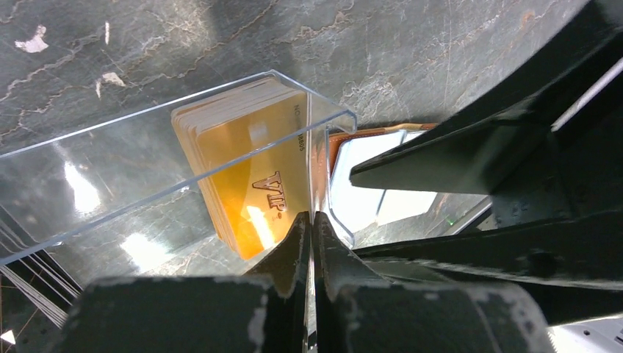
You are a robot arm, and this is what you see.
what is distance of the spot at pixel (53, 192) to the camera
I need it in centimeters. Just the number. 13.7
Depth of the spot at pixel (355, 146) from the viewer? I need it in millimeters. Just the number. 225
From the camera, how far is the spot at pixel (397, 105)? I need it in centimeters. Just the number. 24.3
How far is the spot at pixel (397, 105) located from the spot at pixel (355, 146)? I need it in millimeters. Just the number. 51
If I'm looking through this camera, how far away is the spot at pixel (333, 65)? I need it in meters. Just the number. 0.189
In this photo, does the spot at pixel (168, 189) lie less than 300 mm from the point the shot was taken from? Yes
